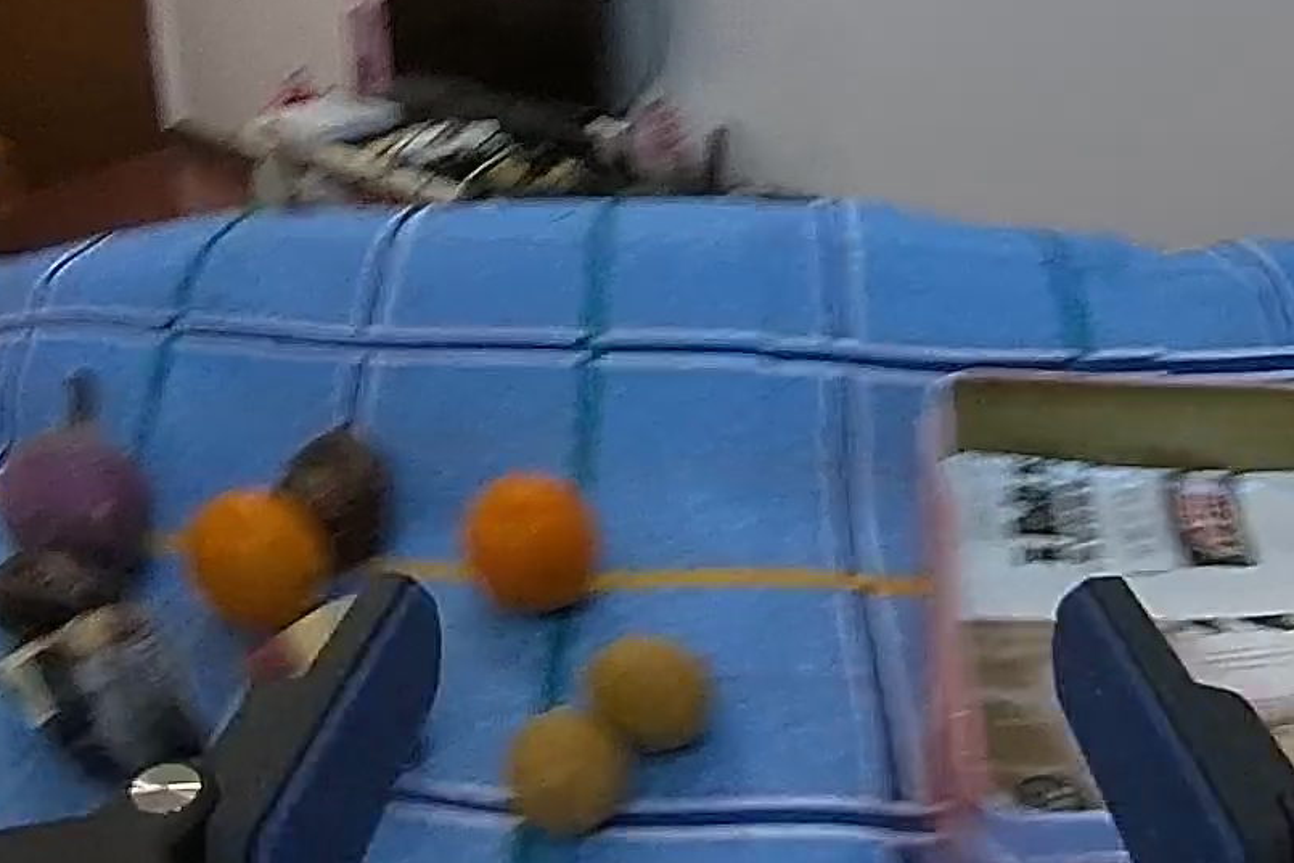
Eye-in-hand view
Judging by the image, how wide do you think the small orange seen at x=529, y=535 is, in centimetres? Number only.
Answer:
3.4
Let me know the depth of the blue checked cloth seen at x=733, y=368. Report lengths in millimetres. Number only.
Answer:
308
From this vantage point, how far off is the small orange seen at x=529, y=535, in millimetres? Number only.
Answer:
242
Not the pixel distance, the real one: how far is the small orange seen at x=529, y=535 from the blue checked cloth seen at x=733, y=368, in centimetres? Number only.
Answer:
9.3
